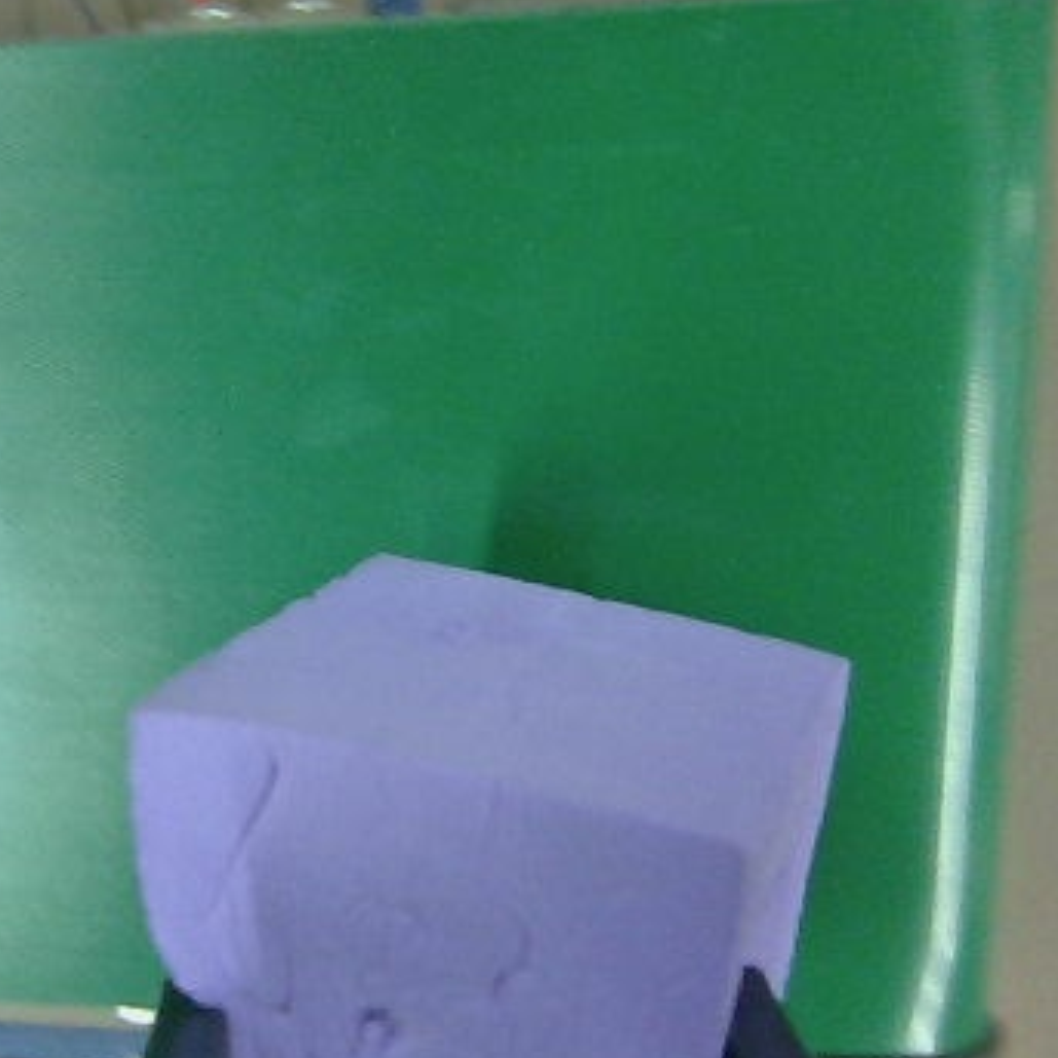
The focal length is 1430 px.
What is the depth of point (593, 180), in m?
0.193
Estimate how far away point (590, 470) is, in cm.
20.0
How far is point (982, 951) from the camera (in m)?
0.204
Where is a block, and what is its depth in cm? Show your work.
Location: (479, 828)
Edges: (139, 872), (733, 998)
Span in the image = √((733 - 139)² + (998 - 872)²) = 607 px
Real span ≈ 5.7 cm
Depth = focal length × real span / span in the image = 1430 × 5.7 / 607 = 13.4 cm
